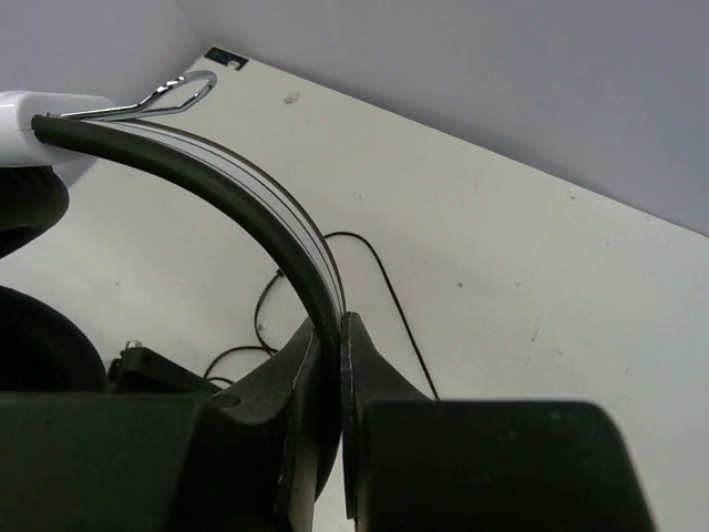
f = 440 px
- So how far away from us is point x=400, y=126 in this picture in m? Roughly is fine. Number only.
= 0.72
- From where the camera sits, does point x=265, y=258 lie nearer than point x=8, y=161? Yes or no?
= no
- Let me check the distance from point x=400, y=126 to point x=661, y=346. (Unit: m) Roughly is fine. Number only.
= 0.49
